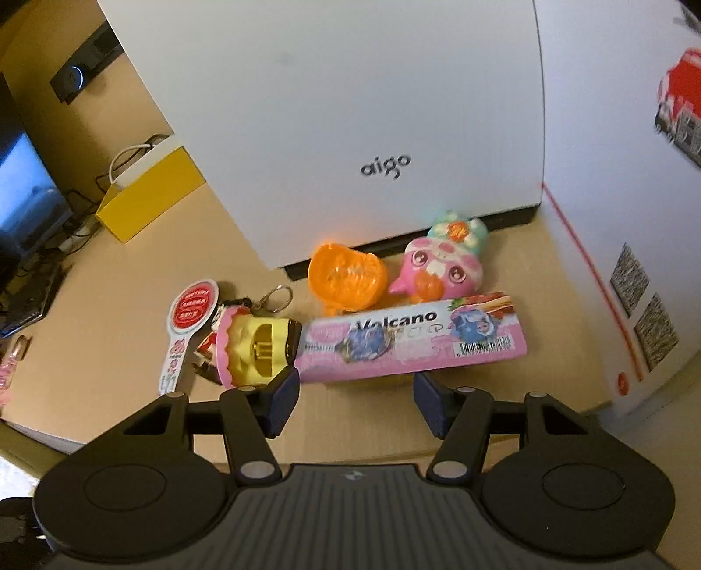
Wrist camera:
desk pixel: x=110, y=333
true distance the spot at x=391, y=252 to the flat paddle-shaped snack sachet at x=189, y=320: 162 mm
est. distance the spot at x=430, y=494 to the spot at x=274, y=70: 188 mm
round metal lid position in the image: Not in frame
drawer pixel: No drawer visible
